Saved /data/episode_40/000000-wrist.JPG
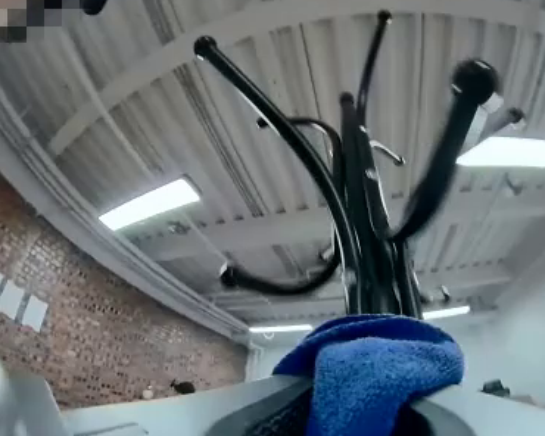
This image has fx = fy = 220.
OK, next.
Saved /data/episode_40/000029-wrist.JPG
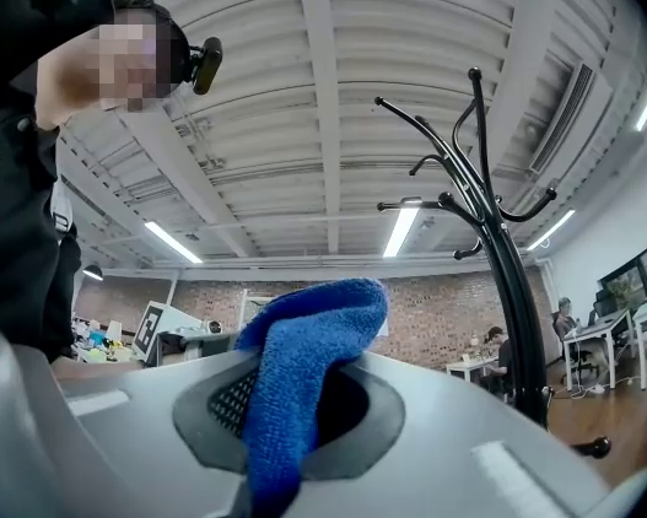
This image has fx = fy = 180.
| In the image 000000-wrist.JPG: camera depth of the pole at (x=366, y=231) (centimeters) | 14 |
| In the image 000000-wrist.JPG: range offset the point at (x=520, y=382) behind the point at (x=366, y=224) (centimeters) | 135 |
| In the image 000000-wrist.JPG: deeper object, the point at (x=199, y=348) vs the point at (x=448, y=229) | point at (x=199, y=348) |
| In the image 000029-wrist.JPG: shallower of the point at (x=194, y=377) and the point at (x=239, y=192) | point at (x=194, y=377) |
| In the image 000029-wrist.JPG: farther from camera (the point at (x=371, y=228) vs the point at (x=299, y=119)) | point at (x=371, y=228) |
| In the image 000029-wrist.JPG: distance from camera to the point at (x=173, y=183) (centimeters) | 154 |
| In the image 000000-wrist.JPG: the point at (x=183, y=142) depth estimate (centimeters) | 208 |
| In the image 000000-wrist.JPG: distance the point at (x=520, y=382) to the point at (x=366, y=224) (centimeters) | 486 |
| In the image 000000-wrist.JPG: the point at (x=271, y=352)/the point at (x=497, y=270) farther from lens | point at (x=271, y=352) |
